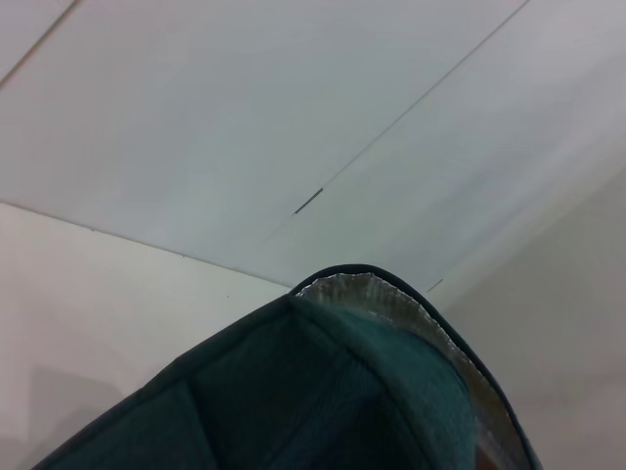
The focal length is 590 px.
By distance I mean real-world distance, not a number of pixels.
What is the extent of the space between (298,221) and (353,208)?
90 mm

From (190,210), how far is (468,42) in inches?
12.54

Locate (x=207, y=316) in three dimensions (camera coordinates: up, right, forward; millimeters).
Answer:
(-76, -95, 573)

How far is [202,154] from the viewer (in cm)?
50.3

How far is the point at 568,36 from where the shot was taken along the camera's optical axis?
2.316ft

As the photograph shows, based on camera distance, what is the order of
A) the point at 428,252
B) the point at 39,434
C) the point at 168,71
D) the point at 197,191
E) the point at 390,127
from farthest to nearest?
the point at 428,252
the point at 390,127
the point at 197,191
the point at 168,71
the point at 39,434

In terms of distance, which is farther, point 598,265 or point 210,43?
point 598,265

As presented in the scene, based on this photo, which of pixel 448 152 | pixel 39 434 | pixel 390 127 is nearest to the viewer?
pixel 39 434

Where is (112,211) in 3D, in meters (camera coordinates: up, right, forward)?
(0.022, -0.163, 0.502)

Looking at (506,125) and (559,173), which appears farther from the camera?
(559,173)

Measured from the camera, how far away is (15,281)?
1.239 ft

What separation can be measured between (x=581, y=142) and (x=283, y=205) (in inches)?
26.33

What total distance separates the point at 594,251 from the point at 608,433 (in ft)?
1.42

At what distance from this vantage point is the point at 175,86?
1.398ft

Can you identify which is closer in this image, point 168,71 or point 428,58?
point 168,71

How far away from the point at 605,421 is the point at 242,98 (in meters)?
1.34

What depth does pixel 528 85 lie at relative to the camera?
75.1 centimetres

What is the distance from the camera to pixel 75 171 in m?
0.44

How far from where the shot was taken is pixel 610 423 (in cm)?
142.5

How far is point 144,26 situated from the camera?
1.221 feet

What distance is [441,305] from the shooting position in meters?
1.52

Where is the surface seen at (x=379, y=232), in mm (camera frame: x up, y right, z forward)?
(8, 106, 878)

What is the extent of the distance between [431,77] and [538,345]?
107.9 cm
